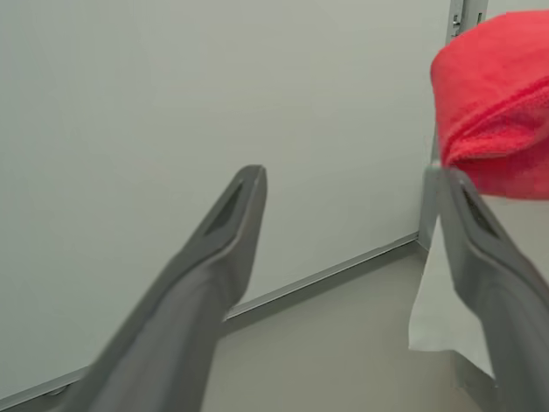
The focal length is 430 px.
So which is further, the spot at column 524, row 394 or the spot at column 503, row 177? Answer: The spot at column 503, row 177.
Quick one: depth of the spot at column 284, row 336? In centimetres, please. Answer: It's roughly 80.8 cm from the lens.
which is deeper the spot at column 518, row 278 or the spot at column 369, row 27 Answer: The spot at column 369, row 27 is further away.
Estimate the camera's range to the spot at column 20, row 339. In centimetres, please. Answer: It's roughly 66.1 cm from the lens.
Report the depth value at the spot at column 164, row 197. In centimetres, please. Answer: Its depth is about 63.0 cm.
